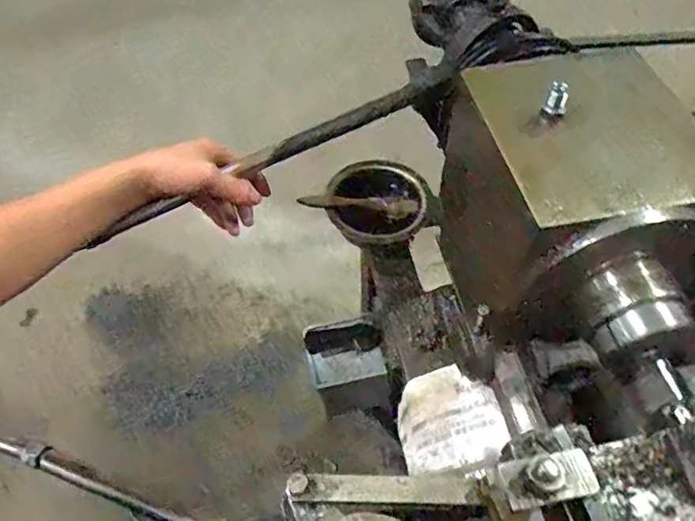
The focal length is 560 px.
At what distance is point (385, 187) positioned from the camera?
0.702m

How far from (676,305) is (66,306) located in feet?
4.962

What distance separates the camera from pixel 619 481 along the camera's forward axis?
1.183ft

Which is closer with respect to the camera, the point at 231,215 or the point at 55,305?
the point at 231,215

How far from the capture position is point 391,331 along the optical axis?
680mm

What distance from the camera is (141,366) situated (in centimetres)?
160.2

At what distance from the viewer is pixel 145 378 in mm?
1533

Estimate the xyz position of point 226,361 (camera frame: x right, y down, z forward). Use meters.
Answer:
(-0.312, 0.260, 1.428)

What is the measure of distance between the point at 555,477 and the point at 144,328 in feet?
4.797

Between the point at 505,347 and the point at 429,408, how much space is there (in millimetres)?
141

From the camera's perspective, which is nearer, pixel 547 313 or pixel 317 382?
pixel 547 313

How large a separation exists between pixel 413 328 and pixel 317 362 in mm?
128

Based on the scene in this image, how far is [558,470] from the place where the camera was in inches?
12.17

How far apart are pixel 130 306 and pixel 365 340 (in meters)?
1.073

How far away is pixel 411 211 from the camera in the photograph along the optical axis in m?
0.709

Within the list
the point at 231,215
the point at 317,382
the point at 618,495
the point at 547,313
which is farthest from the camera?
the point at 317,382

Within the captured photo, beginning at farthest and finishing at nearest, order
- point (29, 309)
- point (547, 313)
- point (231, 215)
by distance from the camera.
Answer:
point (29, 309) → point (231, 215) → point (547, 313)

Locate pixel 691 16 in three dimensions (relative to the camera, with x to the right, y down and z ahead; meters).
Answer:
(0.353, -0.251, 0.571)

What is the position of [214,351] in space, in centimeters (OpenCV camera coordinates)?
(-36.5, 25.1, 152.2)

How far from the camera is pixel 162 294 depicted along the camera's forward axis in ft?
5.119

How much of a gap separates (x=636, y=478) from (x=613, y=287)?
0.415 feet

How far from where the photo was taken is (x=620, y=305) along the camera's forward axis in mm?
383

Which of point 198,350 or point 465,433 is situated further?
point 198,350
